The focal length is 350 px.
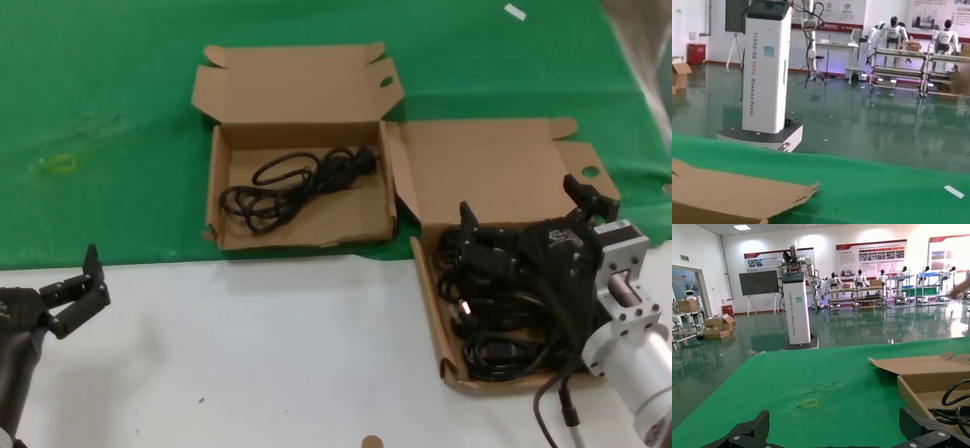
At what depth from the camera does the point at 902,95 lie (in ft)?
19.266

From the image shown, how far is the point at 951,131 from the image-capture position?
411.6 cm

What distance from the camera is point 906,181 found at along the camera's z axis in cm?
69.7

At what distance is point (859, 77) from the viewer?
21.080 ft

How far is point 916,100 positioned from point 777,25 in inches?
143.66

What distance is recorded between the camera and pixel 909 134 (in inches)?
152.79

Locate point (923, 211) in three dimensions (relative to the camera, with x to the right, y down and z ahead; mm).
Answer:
(174, 170, 576)

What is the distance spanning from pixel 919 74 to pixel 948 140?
2.433 m

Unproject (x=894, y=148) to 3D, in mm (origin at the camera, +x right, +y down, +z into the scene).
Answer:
(722, 361, 3385)

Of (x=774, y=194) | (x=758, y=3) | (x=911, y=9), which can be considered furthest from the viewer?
(x=911, y=9)

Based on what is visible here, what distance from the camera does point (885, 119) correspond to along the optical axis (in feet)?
14.344

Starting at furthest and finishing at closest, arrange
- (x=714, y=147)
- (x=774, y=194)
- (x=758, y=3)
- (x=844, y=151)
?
(x=844, y=151) > (x=758, y=3) > (x=714, y=147) > (x=774, y=194)

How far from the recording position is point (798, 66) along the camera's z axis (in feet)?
20.891

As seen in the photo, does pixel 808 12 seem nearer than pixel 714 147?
No

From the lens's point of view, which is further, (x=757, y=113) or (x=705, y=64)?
(x=705, y=64)

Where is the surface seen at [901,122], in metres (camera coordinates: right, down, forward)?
(1.009, 0.130, 4.332)

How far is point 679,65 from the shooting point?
5.115 meters

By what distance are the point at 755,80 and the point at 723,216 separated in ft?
7.337

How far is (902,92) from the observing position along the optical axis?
607.1 cm

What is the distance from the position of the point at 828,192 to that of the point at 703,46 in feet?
22.772

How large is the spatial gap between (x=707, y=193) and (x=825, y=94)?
4.903 m

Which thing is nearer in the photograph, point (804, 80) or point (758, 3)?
point (758, 3)

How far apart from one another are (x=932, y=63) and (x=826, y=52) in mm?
1900
